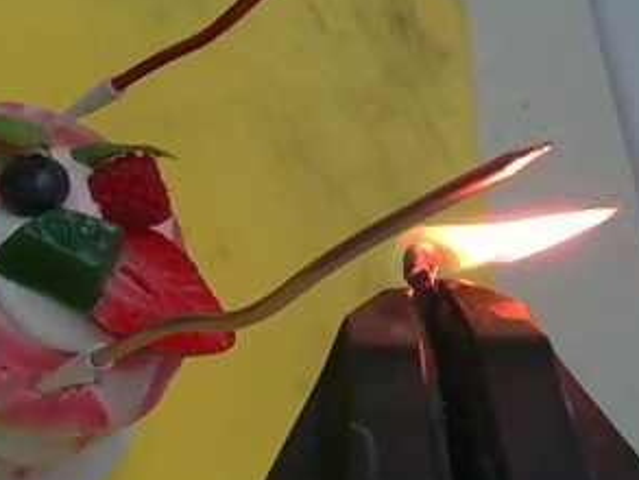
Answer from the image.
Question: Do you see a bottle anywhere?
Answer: No

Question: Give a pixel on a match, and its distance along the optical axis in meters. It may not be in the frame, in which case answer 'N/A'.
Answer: (426, 267), 0.104 metres

